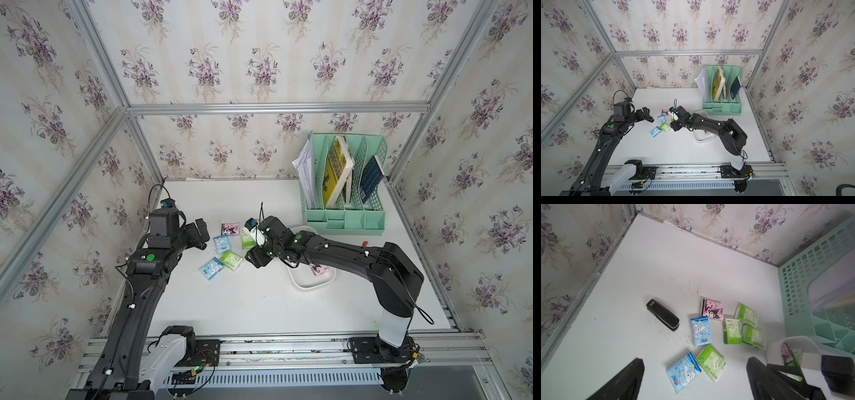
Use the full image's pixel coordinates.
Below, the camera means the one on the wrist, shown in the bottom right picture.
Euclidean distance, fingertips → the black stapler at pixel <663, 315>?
21.7 centimetres.
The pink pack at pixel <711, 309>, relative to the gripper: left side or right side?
Right.
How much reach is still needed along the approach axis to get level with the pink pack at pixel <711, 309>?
23.7 centimetres.
